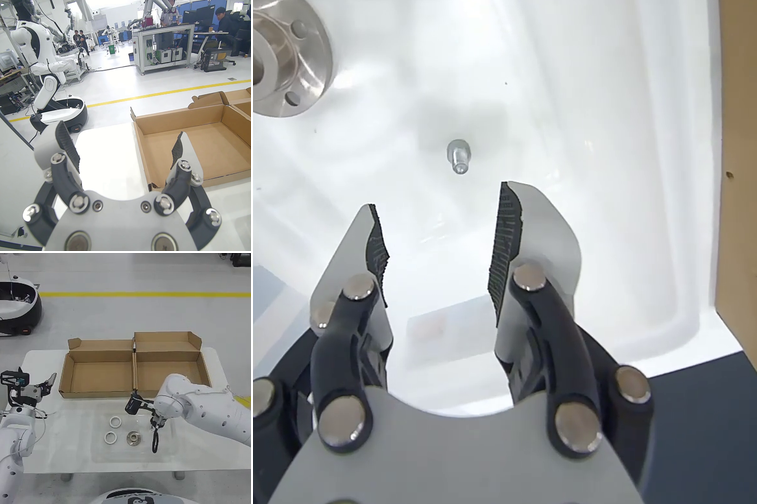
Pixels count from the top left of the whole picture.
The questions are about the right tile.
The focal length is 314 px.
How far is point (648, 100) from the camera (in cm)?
15.2
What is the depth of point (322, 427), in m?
0.054
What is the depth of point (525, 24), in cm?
13.1
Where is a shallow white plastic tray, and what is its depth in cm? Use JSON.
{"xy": [584, 75], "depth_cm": 14.4}
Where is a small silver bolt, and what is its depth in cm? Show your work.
Location: (458, 154)
Endpoints: (455, 140), (463, 174)
Apparent span = √((463 − 455)² + (174 − 140)²) = 35 px
Physical span ≈ 1.9 cm
Distance = focal length × physical span ÷ apparent span = 314 × 1.9 ÷ 35 = 17.0 cm
